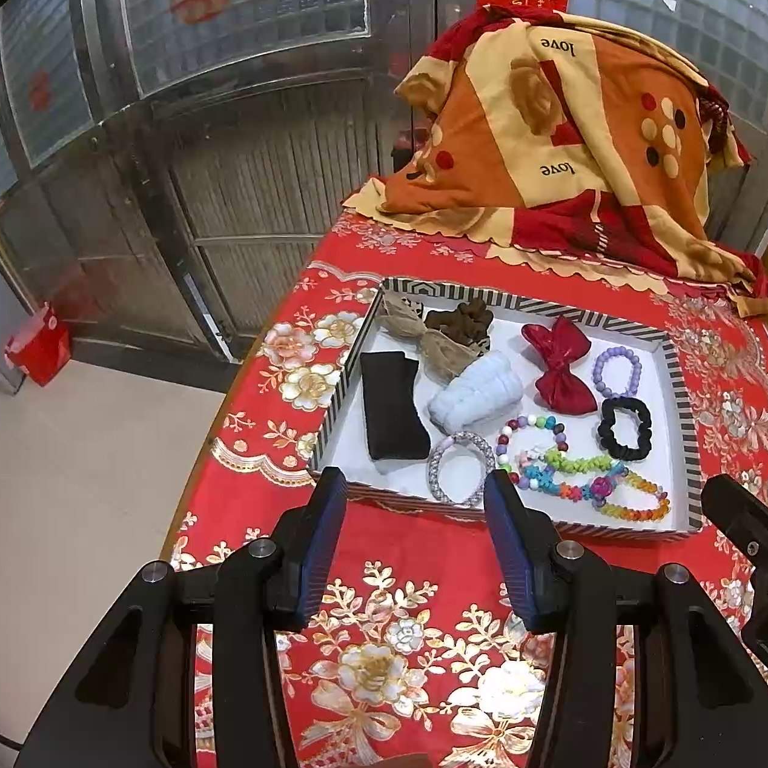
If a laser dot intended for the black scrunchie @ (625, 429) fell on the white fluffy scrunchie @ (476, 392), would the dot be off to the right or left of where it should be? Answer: left
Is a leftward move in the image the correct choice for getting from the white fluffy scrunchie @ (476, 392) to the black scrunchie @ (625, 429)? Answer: no
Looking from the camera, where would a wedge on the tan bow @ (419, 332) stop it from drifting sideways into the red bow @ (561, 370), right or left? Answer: right
